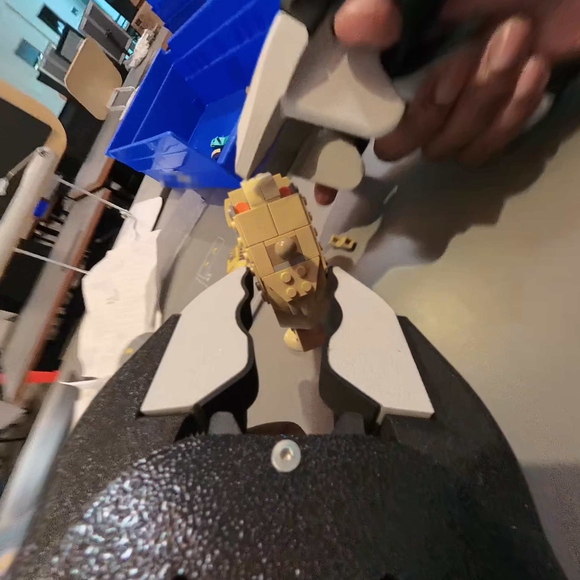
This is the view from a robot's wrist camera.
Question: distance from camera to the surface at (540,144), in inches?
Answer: 5.7 inches

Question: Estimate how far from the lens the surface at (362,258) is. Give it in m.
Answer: 0.190 metres

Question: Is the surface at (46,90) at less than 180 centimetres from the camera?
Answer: No

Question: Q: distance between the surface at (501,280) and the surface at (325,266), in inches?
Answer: 3.9 inches

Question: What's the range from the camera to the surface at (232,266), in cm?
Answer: 27.5 centimetres

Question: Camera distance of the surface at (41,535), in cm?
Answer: 4.2 centimetres

